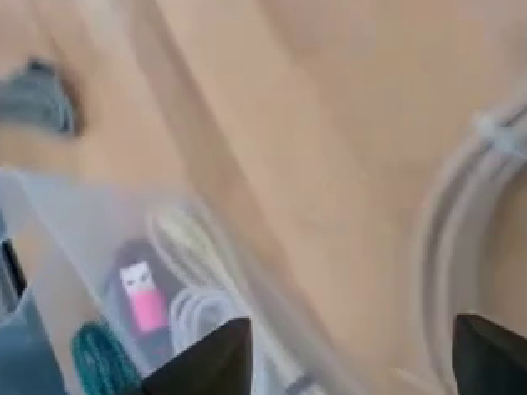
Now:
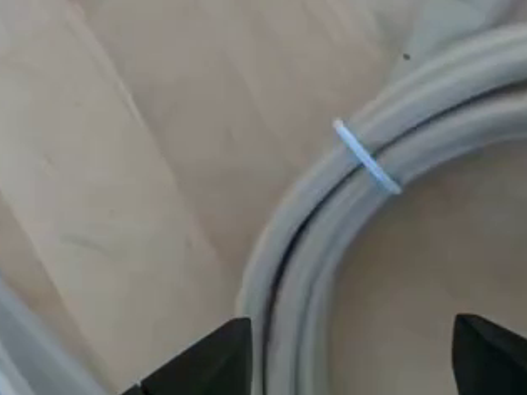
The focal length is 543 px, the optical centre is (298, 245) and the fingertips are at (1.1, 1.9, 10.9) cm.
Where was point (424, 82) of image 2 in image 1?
out of view
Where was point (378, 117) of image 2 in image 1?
[507, 105]
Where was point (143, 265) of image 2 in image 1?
[345, 238]
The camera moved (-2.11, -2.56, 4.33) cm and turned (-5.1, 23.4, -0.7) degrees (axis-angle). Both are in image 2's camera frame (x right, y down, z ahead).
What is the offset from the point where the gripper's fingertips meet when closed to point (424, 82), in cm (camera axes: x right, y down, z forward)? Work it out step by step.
In image 1: out of view, so can't triangulate
Estimated depth ≈ 10.6 cm
Right of the camera = (x − centre x) × depth / focal length = (424 − 298) × 10.6 / 543 = 2.5 cm
Down from the camera = (y − centre y) × depth / focal length = (82 − 245) × 10.6 / 543 = -3.2 cm
From the fingertips = (right, down, depth) − fingertips = (2.5, -3.2, 10.6) − (1.1, 1.9, 10.9) = (1.4, -5.1, -0.3) cm
Would closing now pinch that exact spot? no
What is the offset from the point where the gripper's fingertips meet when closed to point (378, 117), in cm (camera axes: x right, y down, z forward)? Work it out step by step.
In image 1: (507, 105)
Lens distortion: small
With the camera's turn undone = (507, 105) rotated by (5.1, -23.4, 0.7) degrees = (280, 64)
Shift in x = 280 − 378 = -98 px
Pixels from centre = 280 − 298 = -18 px
Depth = (focal length × move right − pixels from centre × move ahead) / shift = (543 × (-2.11) − (-18) × 4.33) / (-98) = (-1145.73 − (-77.94)) / (-98) = -1067.79 / (-98) = 10.9 cm
Right of the camera = (x − centre x) × depth / focal length = (378 − 298) × 10.9 / 543 = 1.6 cm
Down from the camera = (y − centre y) × depth / focal length = (117 − 245) × 10.9 / 543 = -2.6 cm
From the fingertips = (right, down, depth) − fingertips = (1.6, -2.6, 10.9) − (1.1, 1.9, 10.9) = (0.5, -4.5, 0.0) cm
Would closing now pinch that exact spot? no
